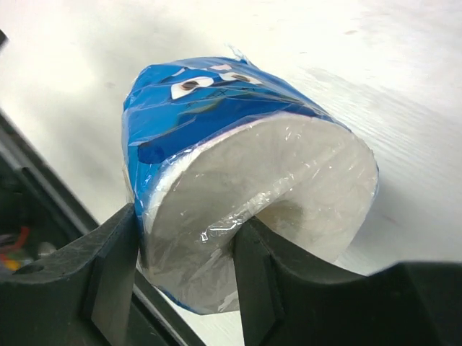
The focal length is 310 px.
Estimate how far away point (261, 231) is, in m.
0.107
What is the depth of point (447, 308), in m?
0.030
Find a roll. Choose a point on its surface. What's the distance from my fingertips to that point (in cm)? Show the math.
Where the fingertips would meet: at (185, 211), depth ≈ 14.9 cm
Roll: at (240, 153), depth ≈ 10.6 cm
Forward = object depth - fingertip depth = 10.6 - 14.9 = -4.3 cm
Right of the fingertips ≈ 1.9 cm
Down from the fingertips ≈ -2.5 cm
Distance = sqrt(forward^2 + right^2 + down^2) = sqrt((-4.3)^2 + 1.9^2 + (-2.5)^2) = 5.3 cm
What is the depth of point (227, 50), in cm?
27.7
